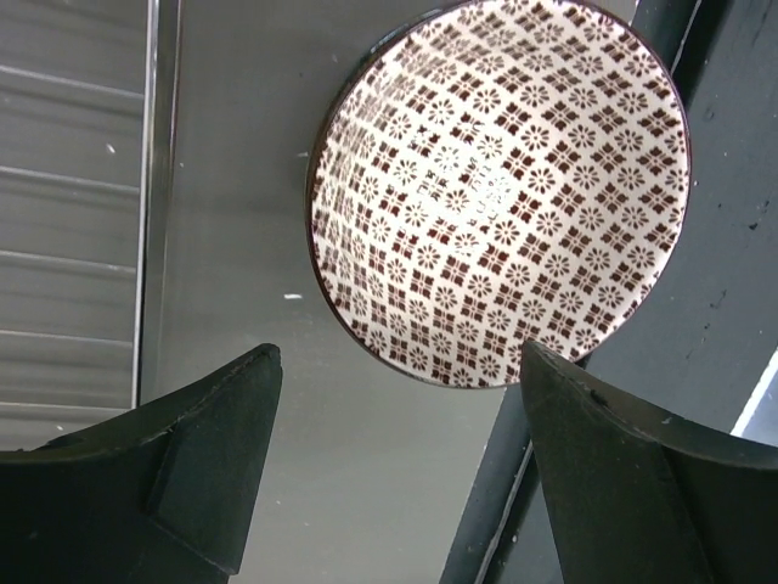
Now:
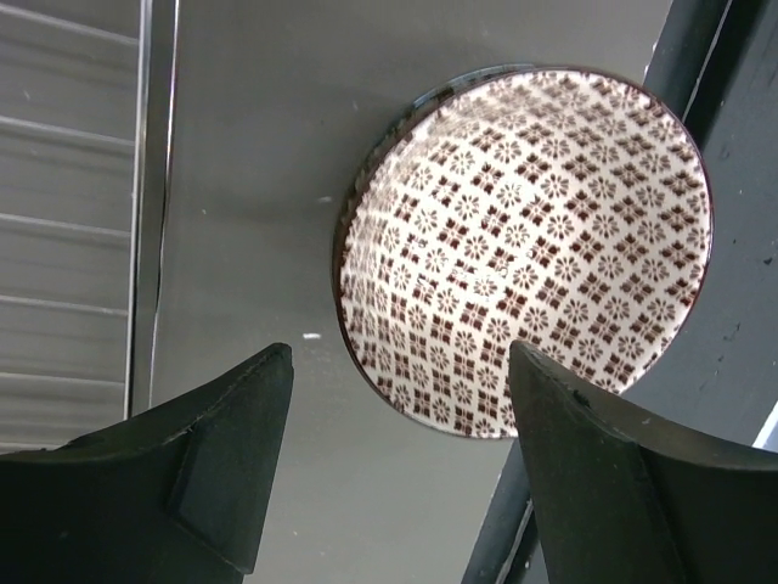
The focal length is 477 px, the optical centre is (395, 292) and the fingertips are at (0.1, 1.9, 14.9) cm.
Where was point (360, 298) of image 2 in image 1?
[334, 240]
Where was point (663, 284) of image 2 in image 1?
[642, 230]
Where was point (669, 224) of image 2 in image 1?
[647, 168]
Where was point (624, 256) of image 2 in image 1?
[604, 206]
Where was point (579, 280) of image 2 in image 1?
[560, 234]
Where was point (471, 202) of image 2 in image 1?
[450, 154]
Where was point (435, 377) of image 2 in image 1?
[414, 328]
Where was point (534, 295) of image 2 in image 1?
[515, 251]
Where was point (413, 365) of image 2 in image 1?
[391, 315]
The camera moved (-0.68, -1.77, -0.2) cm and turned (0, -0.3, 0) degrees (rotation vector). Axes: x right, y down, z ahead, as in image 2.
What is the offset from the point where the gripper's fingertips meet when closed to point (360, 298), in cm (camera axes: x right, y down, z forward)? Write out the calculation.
Same point in image 1: (334, 240)
Lens distortion: small
Corrected for the turn = (334, 240) rotated by (0, 0.3, 0) degrees = (337, 240)
Disparity in y = 240 - 298 = -58 px
Pixels from centre = 240 - 292 = -52 px
Depth = (focal length * move down - pixels from centre * move ahead) / disparity = (477 * (-1.77) - (-52) * (-0.2)) / (-58) = (-844.29 - 10.4) / (-58) = -854.69 / (-58) = 14.7 cm
Right of the camera = (x - centre x) * depth / focal length = (360 - 395) * 14.7 / 477 = -1.1 cm
Down from the camera = (y - centre y) * depth / focal length = (298 - 292) * 14.7 / 477 = 0.2 cm
From the fingertips = (right, down, depth) - fingertips = (-1.1, 0.2, 14.7) - (0.1, 1.9, 14.9) = (-1.2, -1.7, -0.2) cm
Is that point where the fingertips would close? maybe
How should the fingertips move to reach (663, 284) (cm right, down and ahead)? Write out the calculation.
Same point in image 1: (642, 230)
Lens distortion: small
Corrected for the turn = (642, 230) rotated by (0, 0.3, 0) degrees = (645, 230)
Disparity in y = 230 - 284 = -54 px
Pixels from centre = 230 - 292 = -62 px
Depth = (focal length * move down - pixels from centre * move ahead) / disparity = (477 * (-1.77) - (-62) * (-0.2)) / (-54) = (-844.29 - 12.4) / (-54) = -856.69 / (-54) = 15.9 cm
Right of the camera = (x - centre x) * depth / focal length = (663 - 395) * 15.9 / 477 = 8.9 cm
Down from the camera = (y - centre y) * depth / focal length = (284 - 292) * 15.9 / 477 = -0.3 cm
From the fingertips = (right, down, depth) - fingertips = (8.9, -0.3, 15.9) - (0.1, 1.9, 14.9) = (8.8, -2.2, 1.0) cm
Is that point where the fingertips would close? no
